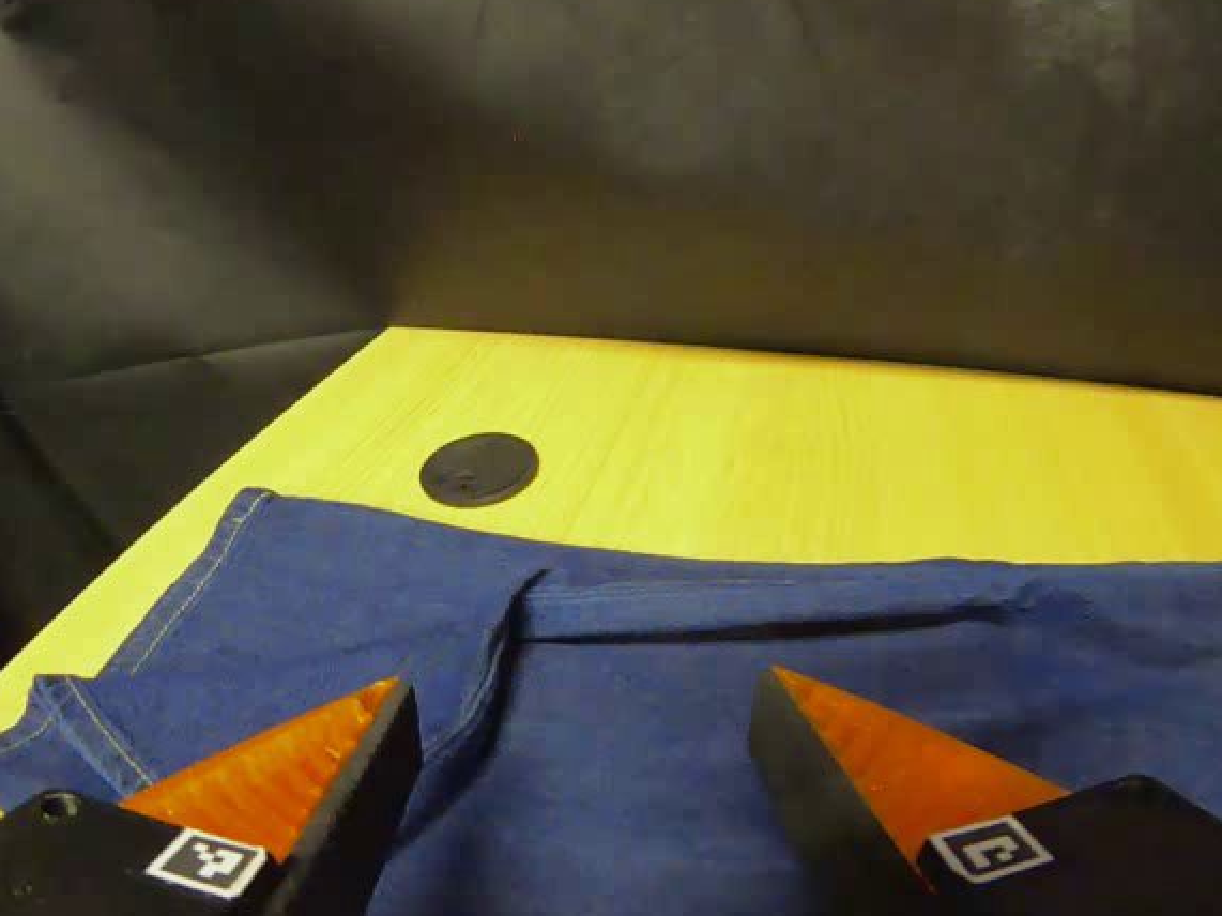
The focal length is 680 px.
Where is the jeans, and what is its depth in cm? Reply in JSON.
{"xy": [936, 673], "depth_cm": 16.5}
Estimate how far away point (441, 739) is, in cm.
16.3
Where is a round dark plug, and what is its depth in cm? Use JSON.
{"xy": [478, 467], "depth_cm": 29.9}
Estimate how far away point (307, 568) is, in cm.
23.5
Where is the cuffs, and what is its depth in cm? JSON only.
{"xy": [110, 698], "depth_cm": 17.3}
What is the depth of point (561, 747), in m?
0.16
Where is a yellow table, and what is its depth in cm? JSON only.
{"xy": [923, 431], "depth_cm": 29.0}
